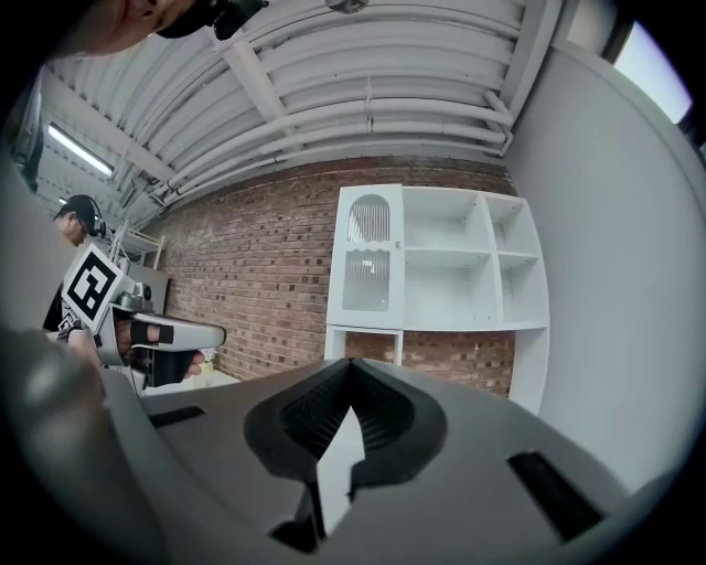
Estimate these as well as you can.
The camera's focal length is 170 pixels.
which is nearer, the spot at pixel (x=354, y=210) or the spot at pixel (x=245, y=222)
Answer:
the spot at pixel (x=354, y=210)
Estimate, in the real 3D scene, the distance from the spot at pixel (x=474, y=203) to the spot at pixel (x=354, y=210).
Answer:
roughly 24.3 inches
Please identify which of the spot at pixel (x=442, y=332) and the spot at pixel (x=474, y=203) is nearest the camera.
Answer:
the spot at pixel (x=474, y=203)
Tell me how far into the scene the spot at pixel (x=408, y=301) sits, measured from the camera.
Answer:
roughly 33.0 inches
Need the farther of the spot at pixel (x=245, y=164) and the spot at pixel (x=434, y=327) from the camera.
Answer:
the spot at pixel (x=245, y=164)
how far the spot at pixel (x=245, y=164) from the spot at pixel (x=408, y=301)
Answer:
roughly 71.4 inches
